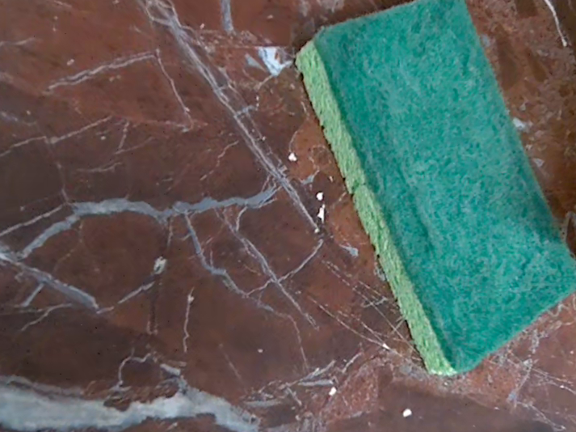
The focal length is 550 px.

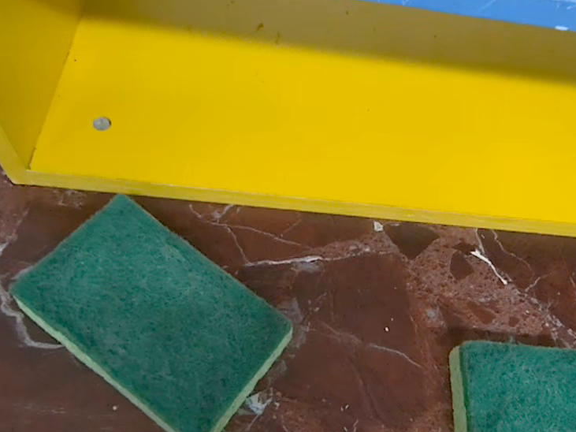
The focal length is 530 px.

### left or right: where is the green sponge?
Left.

